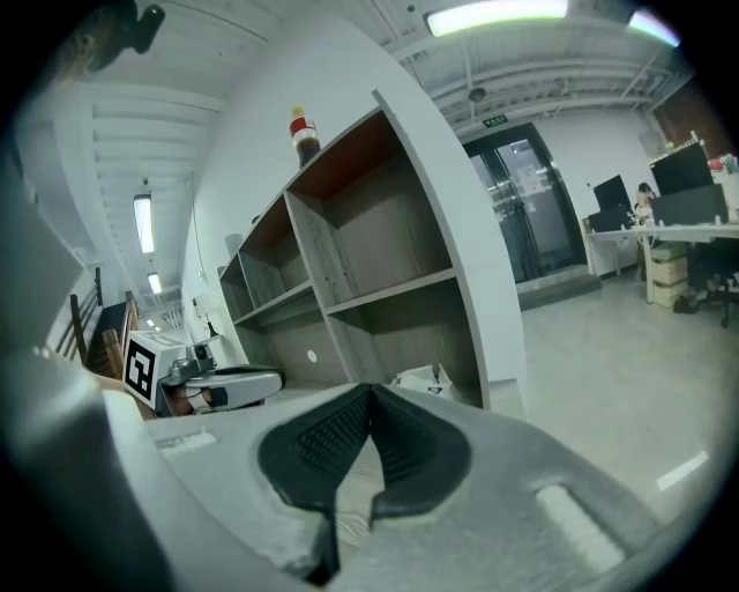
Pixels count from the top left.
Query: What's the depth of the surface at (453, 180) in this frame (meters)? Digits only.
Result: 0.282
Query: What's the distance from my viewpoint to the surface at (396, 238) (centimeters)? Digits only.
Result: 36.2
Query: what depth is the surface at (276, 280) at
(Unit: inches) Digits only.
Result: 22.7
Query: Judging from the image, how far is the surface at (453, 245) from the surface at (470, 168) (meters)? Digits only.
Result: 0.210
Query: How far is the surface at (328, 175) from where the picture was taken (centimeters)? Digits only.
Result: 32.1
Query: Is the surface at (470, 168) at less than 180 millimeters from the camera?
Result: No
